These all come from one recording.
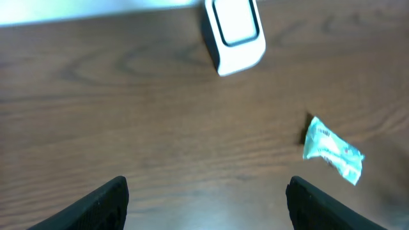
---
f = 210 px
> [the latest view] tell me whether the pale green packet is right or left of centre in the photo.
right
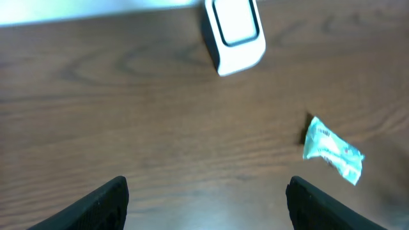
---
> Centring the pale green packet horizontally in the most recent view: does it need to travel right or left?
left
